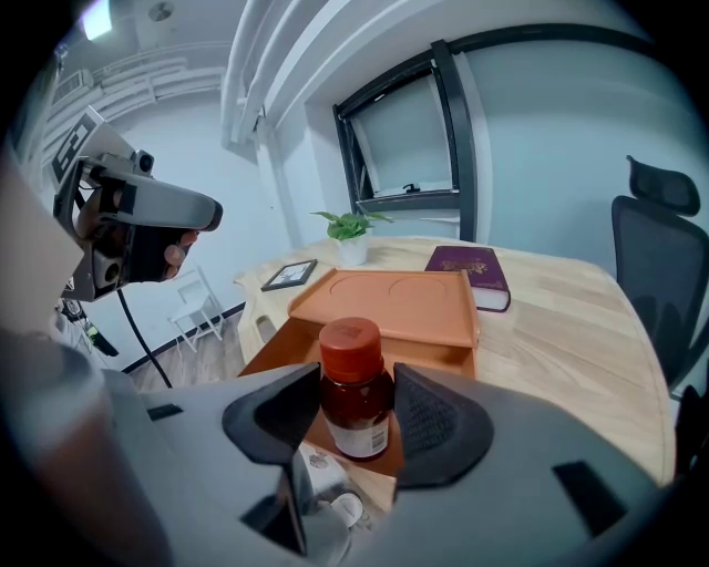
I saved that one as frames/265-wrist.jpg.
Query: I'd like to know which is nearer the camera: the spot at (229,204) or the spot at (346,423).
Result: Pretty sure it's the spot at (346,423).
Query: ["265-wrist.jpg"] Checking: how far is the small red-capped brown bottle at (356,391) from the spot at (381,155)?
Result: About 152.5 cm.
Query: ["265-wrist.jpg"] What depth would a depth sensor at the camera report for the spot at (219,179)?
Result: About 140.1 cm from the camera.
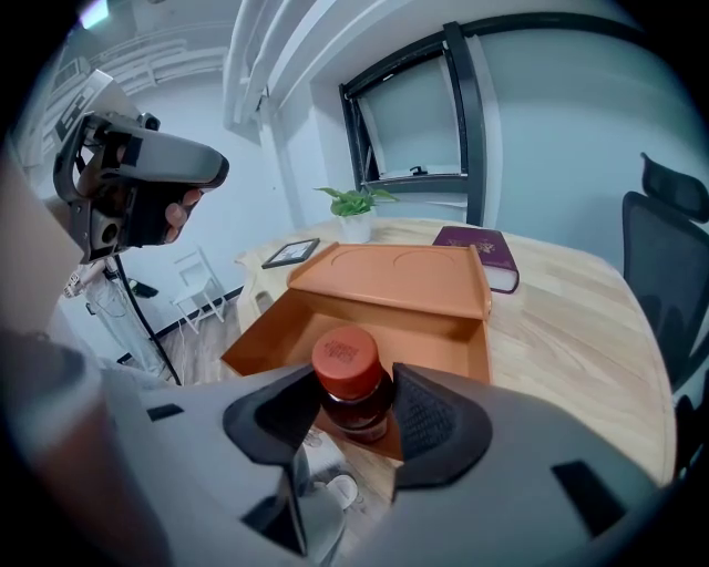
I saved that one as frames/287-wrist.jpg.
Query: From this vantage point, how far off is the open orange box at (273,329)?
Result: I'd estimate 20.2 cm.
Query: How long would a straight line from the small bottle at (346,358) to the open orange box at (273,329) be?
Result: Close to 16.8 cm.
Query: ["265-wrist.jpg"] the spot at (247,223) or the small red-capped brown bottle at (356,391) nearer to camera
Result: Closer: the small red-capped brown bottle at (356,391)
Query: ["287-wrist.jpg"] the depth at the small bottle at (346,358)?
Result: 7.3 cm.
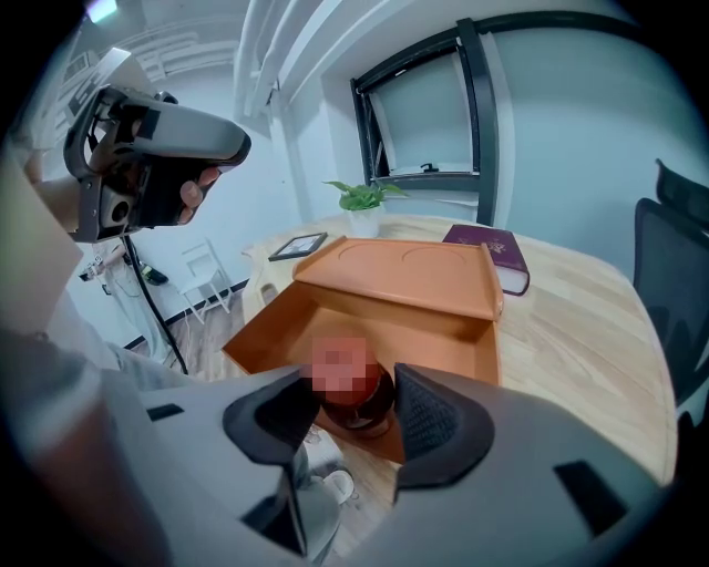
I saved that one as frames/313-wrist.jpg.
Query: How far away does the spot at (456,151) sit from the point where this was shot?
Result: Roughly 80.2 cm.
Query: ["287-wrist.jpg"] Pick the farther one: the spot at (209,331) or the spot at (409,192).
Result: Probably the spot at (209,331).
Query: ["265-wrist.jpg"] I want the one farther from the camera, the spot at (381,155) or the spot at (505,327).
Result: My answer is the spot at (381,155).
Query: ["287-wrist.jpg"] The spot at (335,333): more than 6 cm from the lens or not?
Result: Yep.
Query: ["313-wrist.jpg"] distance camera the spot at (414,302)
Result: Its depth is about 15.2 cm.
